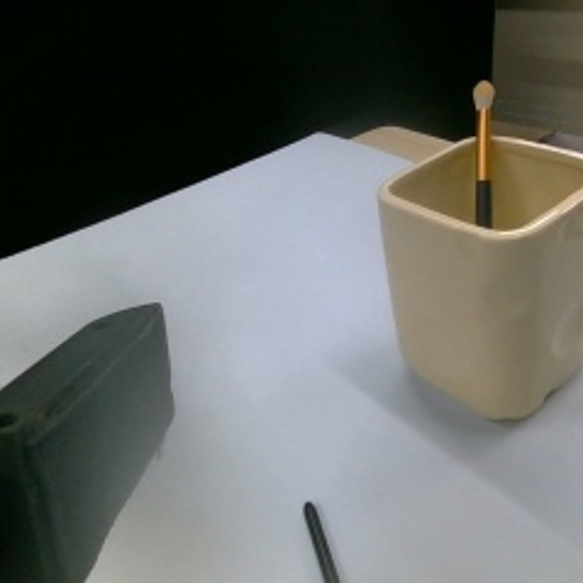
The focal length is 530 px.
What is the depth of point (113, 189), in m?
0.734
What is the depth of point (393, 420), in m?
0.270
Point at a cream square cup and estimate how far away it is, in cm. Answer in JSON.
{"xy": [493, 289], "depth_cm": 20.5}
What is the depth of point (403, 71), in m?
1.083
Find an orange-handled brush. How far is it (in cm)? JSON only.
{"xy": [481, 147], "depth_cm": 26.2}
